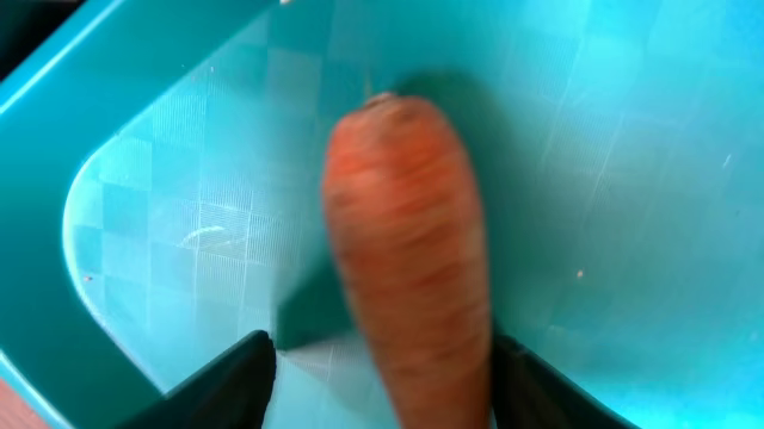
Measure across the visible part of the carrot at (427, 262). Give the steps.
True size ≈ 3.1 cm
Edges: (342, 280), (485, 251)
Size in pixels = √((485 - 342)² + (280 - 251)²) = 146 px
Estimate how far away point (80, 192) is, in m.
0.09
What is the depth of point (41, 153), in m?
0.08
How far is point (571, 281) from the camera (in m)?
0.09
